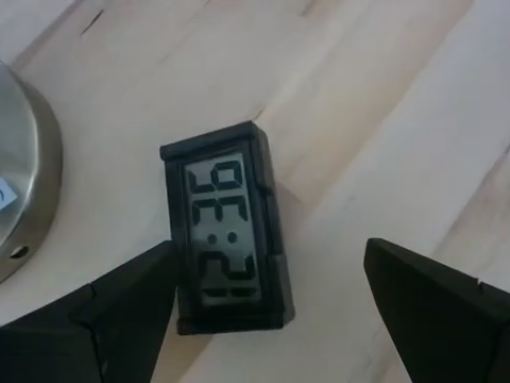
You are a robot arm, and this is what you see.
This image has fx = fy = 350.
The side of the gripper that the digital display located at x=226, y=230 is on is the left.
